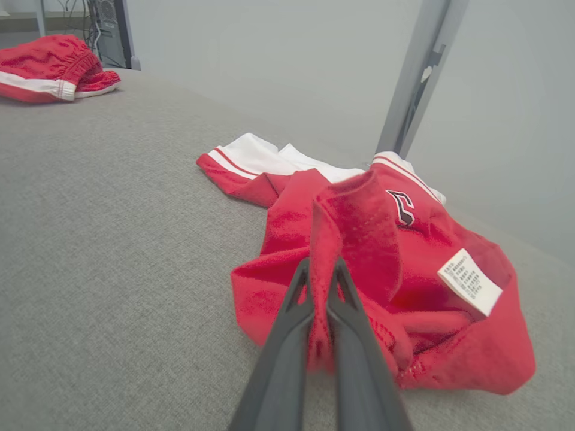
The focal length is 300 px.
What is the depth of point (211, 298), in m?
0.183
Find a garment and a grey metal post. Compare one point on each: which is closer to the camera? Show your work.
Garment: at (44, 70), depth: about 34.0 cm
Grey metal post: at (433, 41), depth: about 50.8 cm
Comparison: 34.0 < 50.8
Closer: garment
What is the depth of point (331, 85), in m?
0.643
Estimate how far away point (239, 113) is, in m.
0.445
